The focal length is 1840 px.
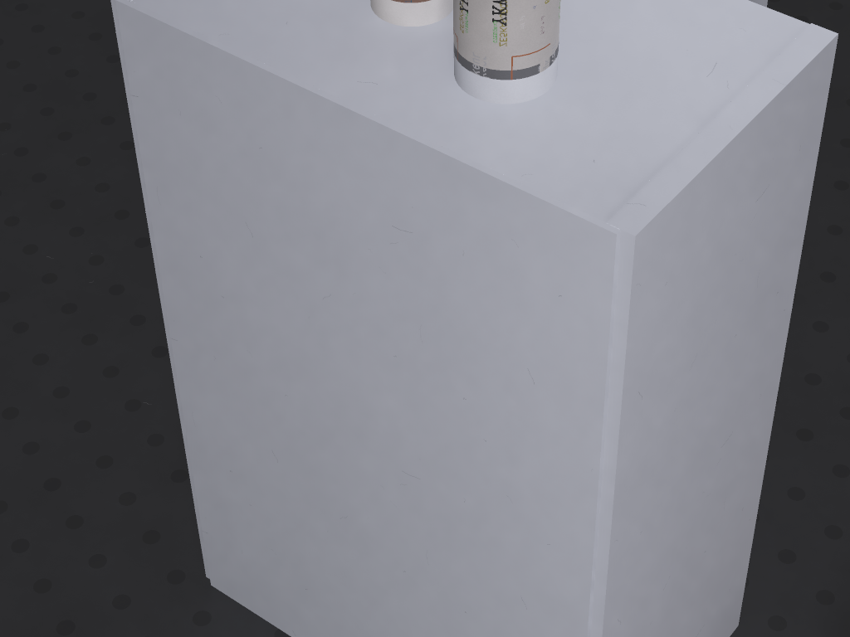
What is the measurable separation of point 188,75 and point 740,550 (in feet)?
1.664

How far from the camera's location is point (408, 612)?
1186mm

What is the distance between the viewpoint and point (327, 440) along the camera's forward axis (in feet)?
3.683

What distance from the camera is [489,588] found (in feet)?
3.627

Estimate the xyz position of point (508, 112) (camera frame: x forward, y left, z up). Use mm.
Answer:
(914, -41, 102)

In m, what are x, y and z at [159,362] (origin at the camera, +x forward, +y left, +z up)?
(1.516, 0.218, -0.036)

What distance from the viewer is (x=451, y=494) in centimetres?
107.1

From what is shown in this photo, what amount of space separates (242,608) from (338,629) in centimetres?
10.2

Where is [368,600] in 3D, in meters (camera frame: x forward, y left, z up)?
(1.212, 0.037, -0.186)

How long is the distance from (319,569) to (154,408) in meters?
0.305

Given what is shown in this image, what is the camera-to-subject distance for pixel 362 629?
4.073 feet

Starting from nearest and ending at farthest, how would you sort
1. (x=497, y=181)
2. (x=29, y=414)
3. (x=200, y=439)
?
(x=497, y=181) → (x=200, y=439) → (x=29, y=414)

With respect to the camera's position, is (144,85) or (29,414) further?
(29,414)

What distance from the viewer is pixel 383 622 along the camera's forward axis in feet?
3.989

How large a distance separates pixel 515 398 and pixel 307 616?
37.3 centimetres

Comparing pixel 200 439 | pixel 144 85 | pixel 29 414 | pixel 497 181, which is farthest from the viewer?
pixel 29 414

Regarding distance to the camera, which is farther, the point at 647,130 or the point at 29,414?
the point at 29,414

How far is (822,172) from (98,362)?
67.1 cm

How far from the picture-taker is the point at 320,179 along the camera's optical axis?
969 mm

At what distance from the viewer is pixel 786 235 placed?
1028mm

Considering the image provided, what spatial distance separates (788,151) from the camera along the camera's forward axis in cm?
96.9

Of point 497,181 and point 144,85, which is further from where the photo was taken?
point 144,85

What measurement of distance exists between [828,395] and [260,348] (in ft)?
1.841
